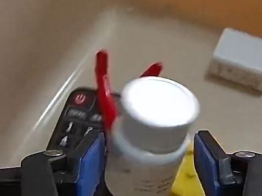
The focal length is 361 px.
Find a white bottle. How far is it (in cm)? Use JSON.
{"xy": [152, 142], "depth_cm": 12.8}
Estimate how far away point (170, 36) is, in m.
0.30
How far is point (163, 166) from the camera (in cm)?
13.3
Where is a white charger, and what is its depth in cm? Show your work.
Location: (245, 66)
Edges: (244, 86), (260, 38)
Size in the image = sqrt((260 - 244)^2 + (86 - 38)^2) = 51 px
Physical size ≈ 3.9 cm
Depth = focal length * physical size / size in the image = 361 * 3.9 / 51 = 27.6 cm
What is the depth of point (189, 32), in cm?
30.4
